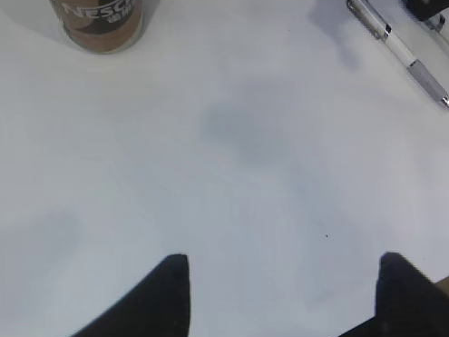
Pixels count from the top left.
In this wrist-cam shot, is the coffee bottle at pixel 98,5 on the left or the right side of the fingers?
Left
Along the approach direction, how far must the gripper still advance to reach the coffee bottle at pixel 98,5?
7.4 in
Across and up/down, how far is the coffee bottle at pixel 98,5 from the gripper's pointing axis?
4.4 in to the left; 2.6 in up
